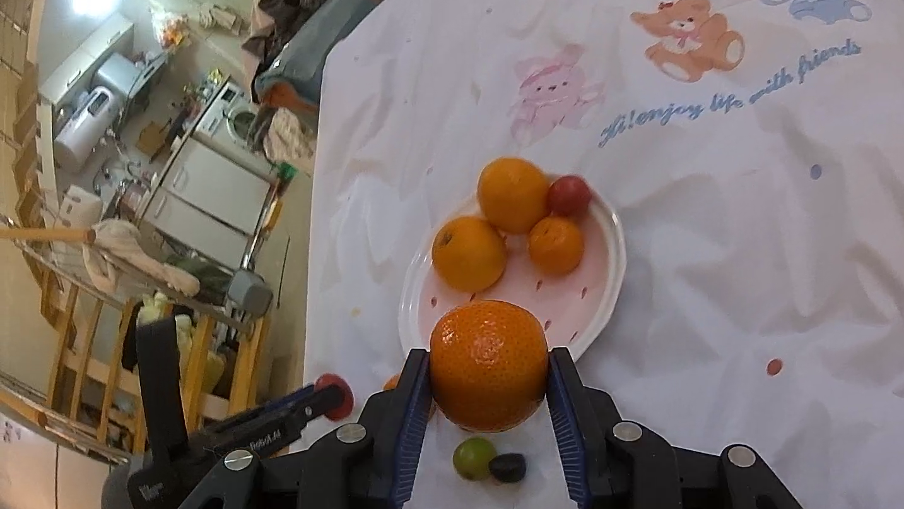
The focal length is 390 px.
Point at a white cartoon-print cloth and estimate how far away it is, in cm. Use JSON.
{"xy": [780, 55], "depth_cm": 22.7}
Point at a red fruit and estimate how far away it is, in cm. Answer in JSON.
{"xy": [569, 195], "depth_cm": 27.8}
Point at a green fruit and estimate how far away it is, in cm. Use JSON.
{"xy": [471, 460], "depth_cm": 23.4}
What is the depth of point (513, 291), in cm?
31.3
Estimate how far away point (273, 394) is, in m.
1.39
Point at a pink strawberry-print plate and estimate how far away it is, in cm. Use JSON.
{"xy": [573, 307], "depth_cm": 27.4}
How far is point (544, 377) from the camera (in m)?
0.11
